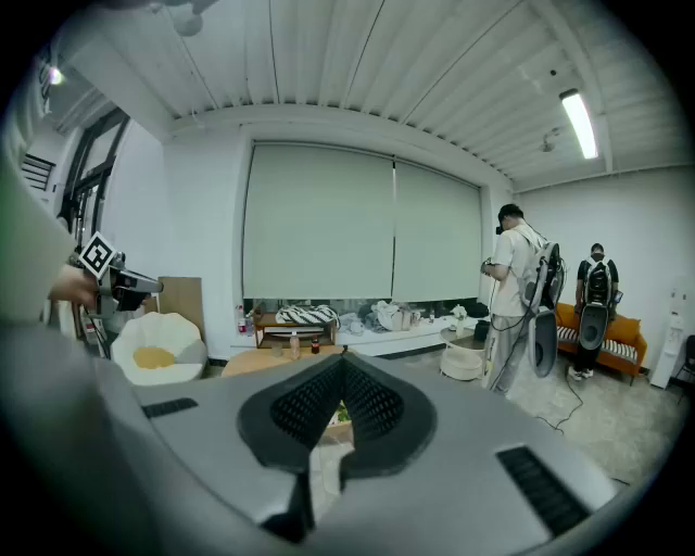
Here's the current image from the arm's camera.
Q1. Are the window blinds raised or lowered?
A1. mostly lowered

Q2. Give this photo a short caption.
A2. Gripper's view of a lounge with people wearing backpacks

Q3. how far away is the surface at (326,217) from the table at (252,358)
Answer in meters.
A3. 1.52

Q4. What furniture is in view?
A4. white chair, orange sofa, tables

